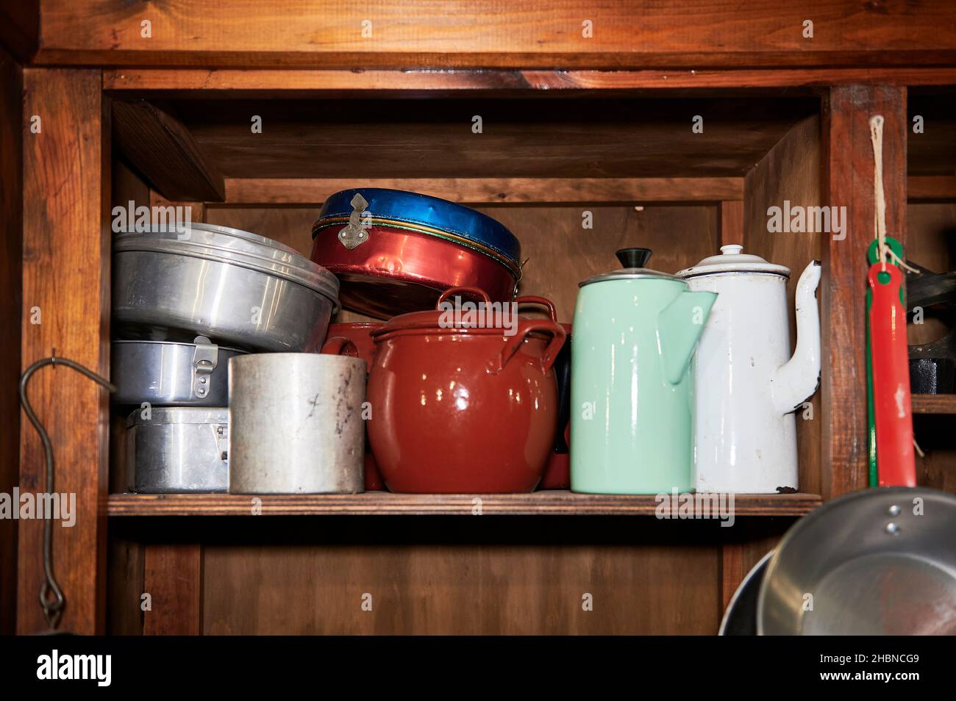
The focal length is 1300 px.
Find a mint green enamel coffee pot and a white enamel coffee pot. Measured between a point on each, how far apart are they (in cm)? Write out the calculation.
Mint green enamel coffee pot: at (634, 380), depth ≈ 110.6 cm
White enamel coffee pot: at (751, 372), depth ≈ 113.9 cm
Offset across the image ≈ 10.7 cm
Depth offset = 113.9 - 110.6 = 3.3 cm
Total distance = √(offset across the image² + depth offset²) = √(10.7² + 3.3²) = 11.2 cm
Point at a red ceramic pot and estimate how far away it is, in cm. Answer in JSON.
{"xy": [462, 404], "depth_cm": 109.9}
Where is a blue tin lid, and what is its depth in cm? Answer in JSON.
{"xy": [424, 217], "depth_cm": 119.3}
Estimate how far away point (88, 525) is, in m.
1.032
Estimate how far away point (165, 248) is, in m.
1.108
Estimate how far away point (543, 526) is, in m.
1.424
